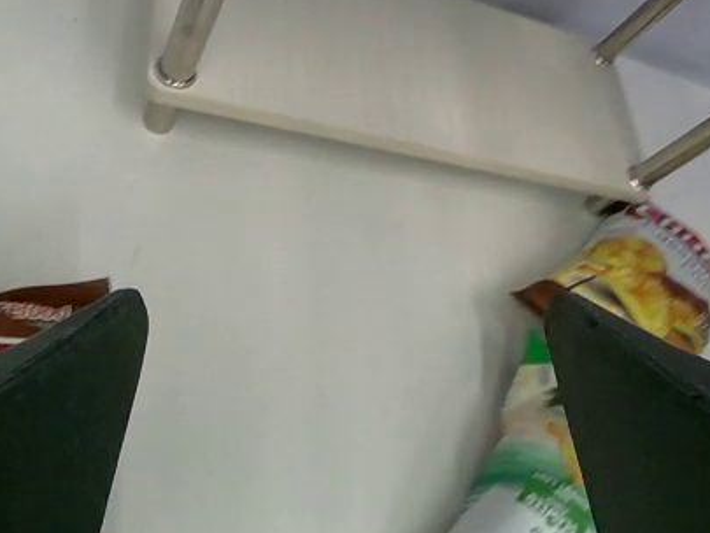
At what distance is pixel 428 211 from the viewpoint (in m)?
0.624

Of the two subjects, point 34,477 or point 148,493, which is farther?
point 148,493

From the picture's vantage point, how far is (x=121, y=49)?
1.797 feet

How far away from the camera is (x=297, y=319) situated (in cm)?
52.3

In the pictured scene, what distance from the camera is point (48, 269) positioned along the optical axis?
0.456 metres

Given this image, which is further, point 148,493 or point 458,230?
point 458,230

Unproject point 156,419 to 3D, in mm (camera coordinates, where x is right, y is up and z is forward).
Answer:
(-128, -99, 450)

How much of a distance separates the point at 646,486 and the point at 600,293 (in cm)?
48.9

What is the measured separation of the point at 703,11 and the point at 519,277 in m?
0.486

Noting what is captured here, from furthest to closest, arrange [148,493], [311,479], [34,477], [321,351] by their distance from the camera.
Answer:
1. [321,351]
2. [311,479]
3. [148,493]
4. [34,477]

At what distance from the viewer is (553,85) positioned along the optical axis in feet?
2.229

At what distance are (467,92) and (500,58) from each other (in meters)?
0.074

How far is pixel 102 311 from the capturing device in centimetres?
13.0

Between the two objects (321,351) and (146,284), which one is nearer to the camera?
(146,284)

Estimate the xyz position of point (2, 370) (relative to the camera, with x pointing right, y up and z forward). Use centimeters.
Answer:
(-5.0, -1.5, 9.9)

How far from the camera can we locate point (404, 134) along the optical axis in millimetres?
559

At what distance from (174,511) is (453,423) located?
0.222 meters

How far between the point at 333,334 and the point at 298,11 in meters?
0.269

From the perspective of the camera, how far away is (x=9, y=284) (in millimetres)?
441

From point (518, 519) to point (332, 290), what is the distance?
0.699ft

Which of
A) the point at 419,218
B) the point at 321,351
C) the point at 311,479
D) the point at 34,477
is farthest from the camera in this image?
the point at 419,218

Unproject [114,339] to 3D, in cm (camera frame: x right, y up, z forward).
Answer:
(-4.5, -1.3, 12.9)

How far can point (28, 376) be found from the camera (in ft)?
0.318
